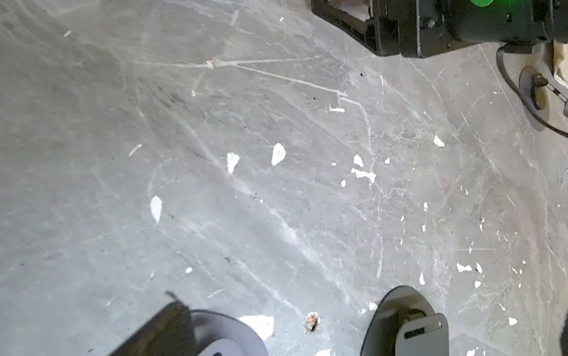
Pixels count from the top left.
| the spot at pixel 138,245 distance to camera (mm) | 207 |
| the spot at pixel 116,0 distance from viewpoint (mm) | 204 |
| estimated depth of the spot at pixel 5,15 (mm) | 184 |
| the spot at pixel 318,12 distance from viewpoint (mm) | 252 |
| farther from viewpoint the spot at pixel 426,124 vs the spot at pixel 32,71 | spot at pixel 426,124 |
